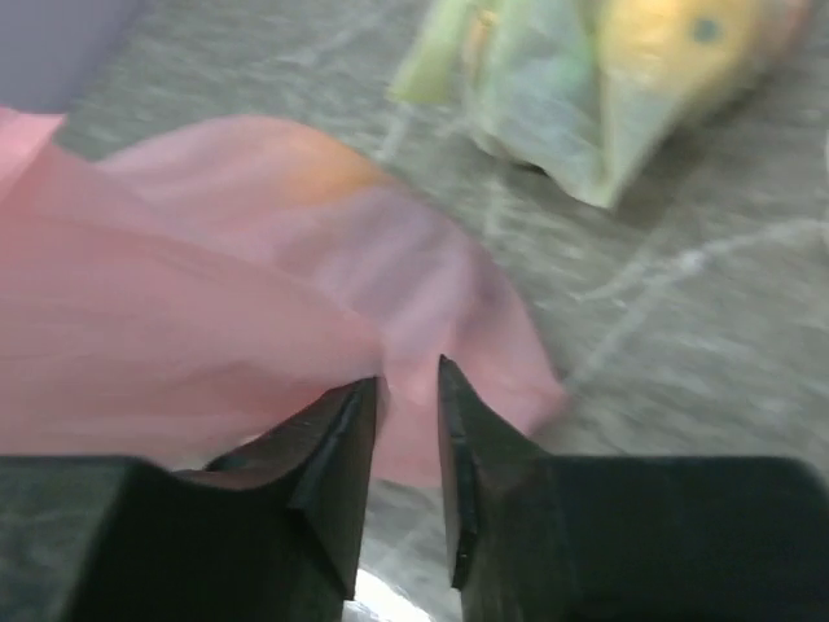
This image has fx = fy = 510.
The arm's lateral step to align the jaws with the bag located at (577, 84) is 98 millimeters right.
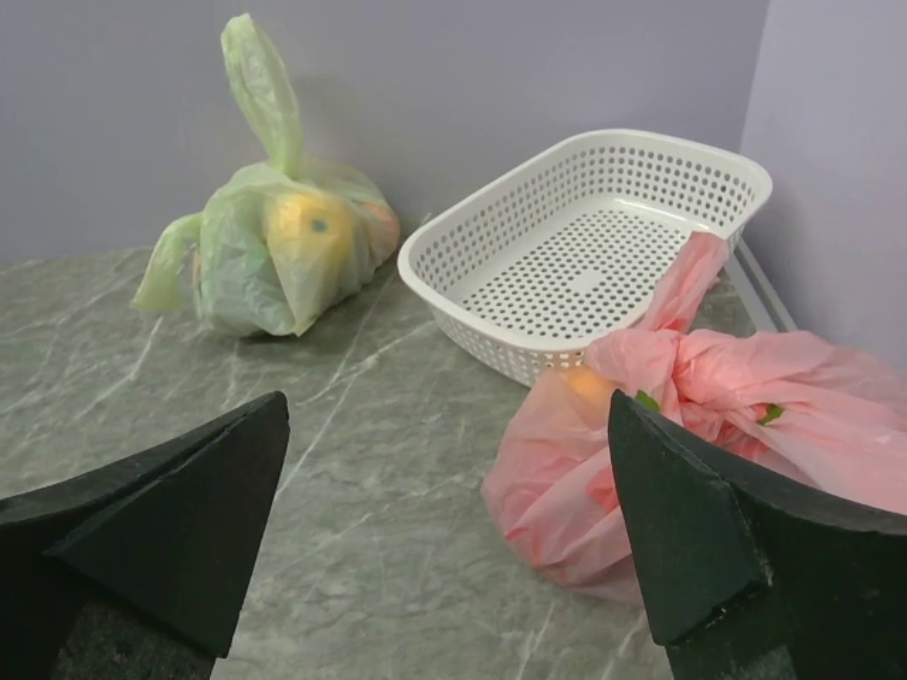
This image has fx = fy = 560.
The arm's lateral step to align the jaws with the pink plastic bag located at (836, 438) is 159 millimeters right.
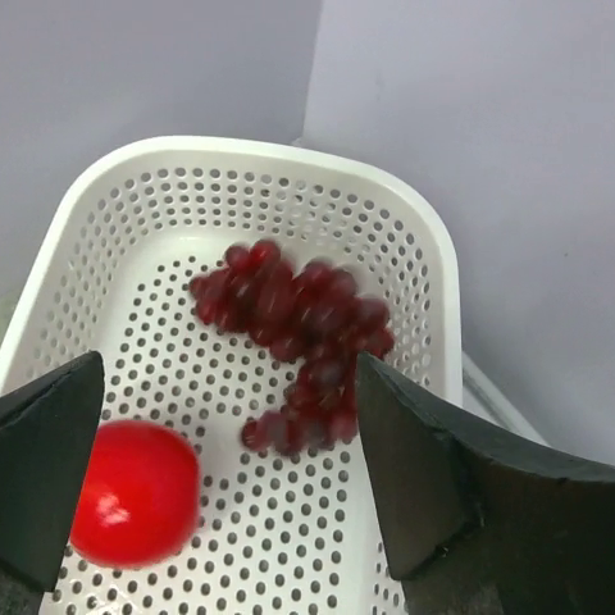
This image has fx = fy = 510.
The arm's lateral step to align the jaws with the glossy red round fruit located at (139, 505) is 46 millimeters left.
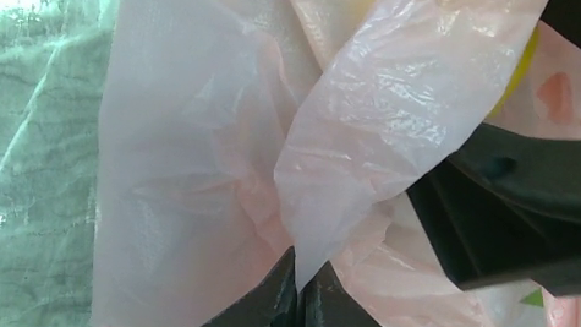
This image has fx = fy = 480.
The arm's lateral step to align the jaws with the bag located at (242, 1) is 26 millimeters left.
